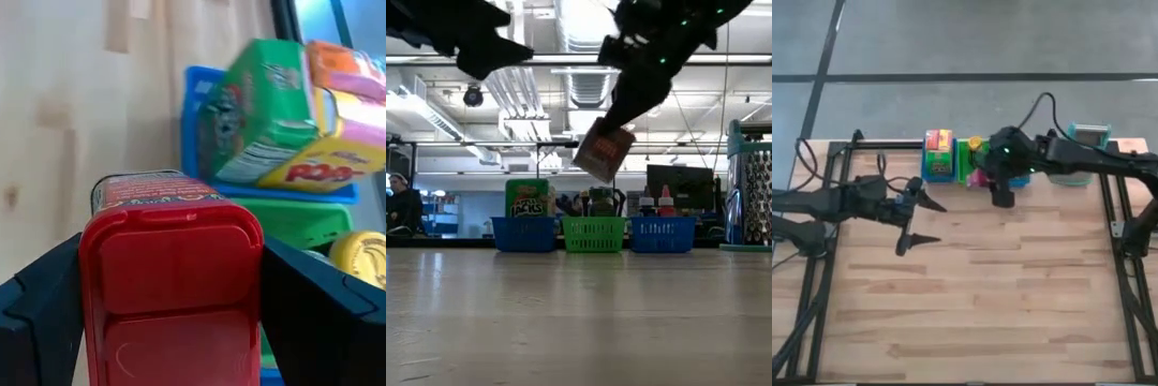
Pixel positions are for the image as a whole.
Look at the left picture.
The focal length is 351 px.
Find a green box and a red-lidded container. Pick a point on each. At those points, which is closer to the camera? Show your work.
Green box: pixel (258, 107), depth ≈ 22.4 cm
Red-lidded container: pixel (169, 273), depth ≈ 8.4 cm
Compare the depths: 8.4 < 22.4
Answer: red-lidded container
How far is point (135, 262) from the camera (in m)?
0.082
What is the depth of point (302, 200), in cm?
28.1
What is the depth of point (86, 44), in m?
0.351
